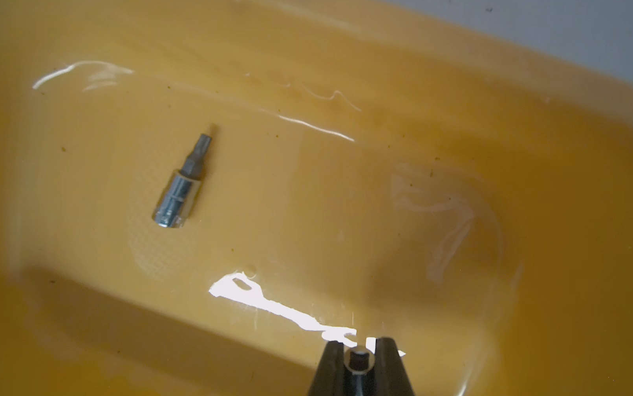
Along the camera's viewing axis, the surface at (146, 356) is 14.0 centimeters out.
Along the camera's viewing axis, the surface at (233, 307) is 13.0 centimeters out.
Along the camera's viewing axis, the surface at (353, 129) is 11.0 centimeters out.
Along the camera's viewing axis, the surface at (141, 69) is 11.7 centimeters out.
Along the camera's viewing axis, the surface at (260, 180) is 11.9 centimeters out.
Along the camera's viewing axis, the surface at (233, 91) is 11.4 centimeters out.
